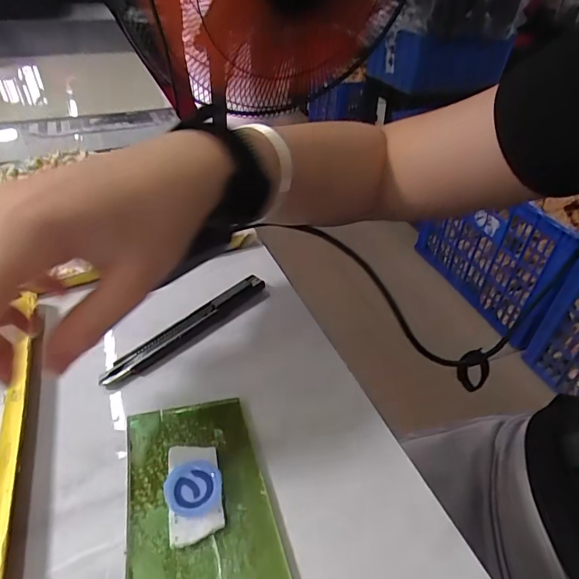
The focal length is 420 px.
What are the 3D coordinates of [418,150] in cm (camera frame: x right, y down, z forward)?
(9.7, -10.4, 31.5)

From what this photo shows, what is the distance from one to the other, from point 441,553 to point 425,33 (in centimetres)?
202.5

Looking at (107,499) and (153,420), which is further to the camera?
(153,420)

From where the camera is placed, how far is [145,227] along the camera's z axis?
17.4 centimetres

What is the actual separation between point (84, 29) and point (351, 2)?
1.999 ft

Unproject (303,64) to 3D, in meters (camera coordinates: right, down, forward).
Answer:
(0.022, -0.359, 0.672)

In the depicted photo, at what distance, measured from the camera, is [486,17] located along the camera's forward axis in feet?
5.279

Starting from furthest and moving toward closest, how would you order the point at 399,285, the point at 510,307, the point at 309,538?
the point at 510,307 > the point at 399,285 > the point at 309,538

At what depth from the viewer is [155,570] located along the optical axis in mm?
182

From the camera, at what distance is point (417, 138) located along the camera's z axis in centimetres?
31.4

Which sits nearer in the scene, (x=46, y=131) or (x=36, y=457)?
(x=36, y=457)

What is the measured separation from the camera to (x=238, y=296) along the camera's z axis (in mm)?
314

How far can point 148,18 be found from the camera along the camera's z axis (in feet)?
1.863

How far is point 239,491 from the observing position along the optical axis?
8.19 inches

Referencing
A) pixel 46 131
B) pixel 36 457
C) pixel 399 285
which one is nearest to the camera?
pixel 36 457

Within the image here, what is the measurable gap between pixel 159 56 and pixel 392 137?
1.428ft

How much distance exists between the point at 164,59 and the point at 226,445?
0.560 m

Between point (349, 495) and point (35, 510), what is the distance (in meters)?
0.154

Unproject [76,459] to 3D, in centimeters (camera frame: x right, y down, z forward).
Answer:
(-11.2, 9.0, 22.2)

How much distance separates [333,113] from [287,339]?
79.52 inches

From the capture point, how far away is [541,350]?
1.198 m

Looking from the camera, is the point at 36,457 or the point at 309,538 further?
the point at 36,457

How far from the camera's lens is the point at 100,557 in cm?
18.9
